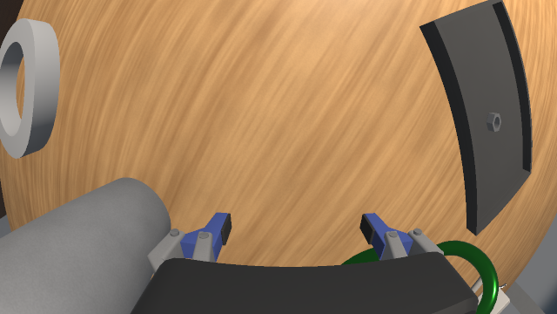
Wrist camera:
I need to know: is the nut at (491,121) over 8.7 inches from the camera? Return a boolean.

False

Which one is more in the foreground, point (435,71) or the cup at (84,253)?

The cup at (84,253) is nearer.

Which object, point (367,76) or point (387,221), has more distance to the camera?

Point (387,221) is more distant.

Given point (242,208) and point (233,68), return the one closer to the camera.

point (233,68)

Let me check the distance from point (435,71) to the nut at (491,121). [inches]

Approximately 2.5 inches.

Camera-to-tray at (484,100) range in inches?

Maybe 3.9 inches.

